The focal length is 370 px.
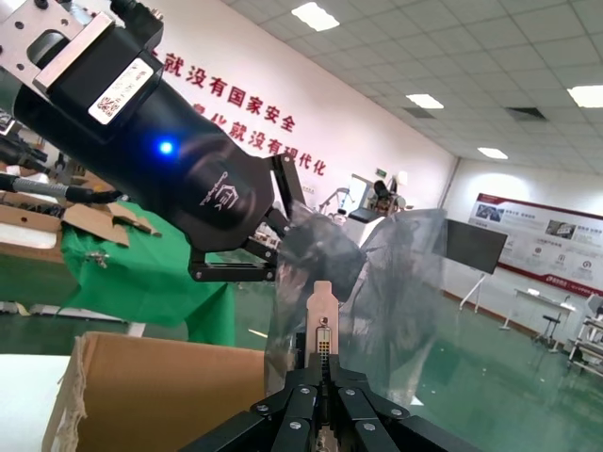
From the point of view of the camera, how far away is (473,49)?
4566mm

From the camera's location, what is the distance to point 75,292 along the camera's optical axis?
3.809 ft

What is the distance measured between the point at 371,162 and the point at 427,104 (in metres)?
1.511

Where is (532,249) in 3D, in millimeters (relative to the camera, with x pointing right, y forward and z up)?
(4126, 6588, -371)

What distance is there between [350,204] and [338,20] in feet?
11.091

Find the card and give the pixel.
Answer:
(321, 330)

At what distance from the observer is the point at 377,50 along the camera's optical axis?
5.402 meters

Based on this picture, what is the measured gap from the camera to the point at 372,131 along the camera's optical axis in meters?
7.320

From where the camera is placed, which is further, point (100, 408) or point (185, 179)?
point (100, 408)

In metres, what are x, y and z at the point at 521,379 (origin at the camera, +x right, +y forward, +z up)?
(2.394, 4.011, -1.665)

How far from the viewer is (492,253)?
6640mm

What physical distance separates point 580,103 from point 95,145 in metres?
6.159

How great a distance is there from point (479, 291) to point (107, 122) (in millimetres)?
7584

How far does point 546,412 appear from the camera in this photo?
3315mm

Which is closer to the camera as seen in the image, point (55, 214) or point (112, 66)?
point (112, 66)

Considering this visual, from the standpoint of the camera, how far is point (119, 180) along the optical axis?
8.81 inches

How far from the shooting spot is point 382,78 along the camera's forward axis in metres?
6.174

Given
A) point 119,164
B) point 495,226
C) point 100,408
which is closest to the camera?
point 119,164
